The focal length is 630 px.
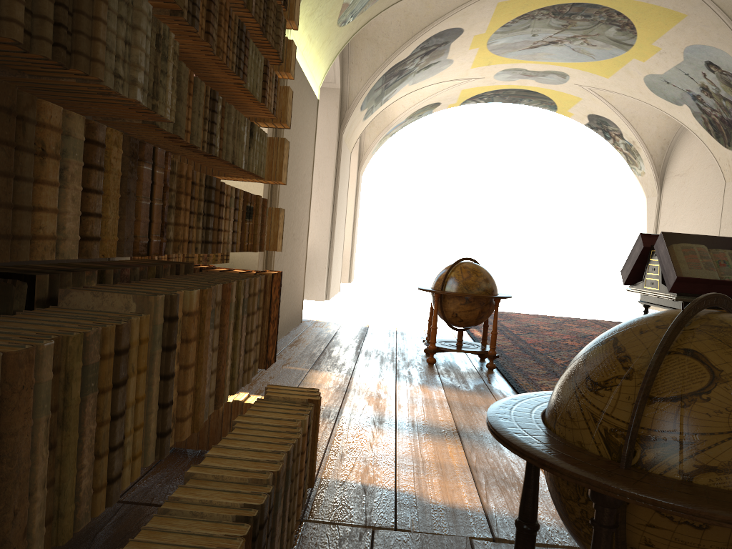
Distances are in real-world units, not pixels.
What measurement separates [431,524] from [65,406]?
2461 millimetres

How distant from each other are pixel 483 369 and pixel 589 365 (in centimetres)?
653

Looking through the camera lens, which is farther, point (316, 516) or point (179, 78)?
point (316, 516)

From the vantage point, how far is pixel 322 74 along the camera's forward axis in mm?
11073

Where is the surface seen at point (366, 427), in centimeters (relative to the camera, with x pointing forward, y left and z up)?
(524, 0, -116)

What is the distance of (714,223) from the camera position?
19204 millimetres

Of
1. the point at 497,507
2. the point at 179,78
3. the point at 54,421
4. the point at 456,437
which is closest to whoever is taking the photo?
the point at 54,421

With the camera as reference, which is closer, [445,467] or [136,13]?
[136,13]

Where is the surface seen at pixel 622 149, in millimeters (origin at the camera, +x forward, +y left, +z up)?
(24256, -9835, 5286)

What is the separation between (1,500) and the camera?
51.8 inches

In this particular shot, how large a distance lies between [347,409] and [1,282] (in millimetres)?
4104

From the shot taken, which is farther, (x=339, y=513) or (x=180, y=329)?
(x=339, y=513)

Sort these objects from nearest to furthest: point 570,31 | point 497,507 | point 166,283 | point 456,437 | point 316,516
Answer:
point 166,283 → point 316,516 → point 497,507 → point 456,437 → point 570,31

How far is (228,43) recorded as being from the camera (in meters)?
2.55

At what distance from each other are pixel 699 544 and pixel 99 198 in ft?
5.61

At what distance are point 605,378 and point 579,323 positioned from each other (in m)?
14.3

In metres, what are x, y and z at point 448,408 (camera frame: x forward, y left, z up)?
(6.09, -0.79, -1.17)

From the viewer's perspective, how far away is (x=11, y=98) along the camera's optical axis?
1148 millimetres

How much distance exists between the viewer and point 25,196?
124 cm

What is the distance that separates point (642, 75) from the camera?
59.8ft

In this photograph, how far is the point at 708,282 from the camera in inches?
293

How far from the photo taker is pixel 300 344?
905 centimetres

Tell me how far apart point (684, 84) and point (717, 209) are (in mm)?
4102
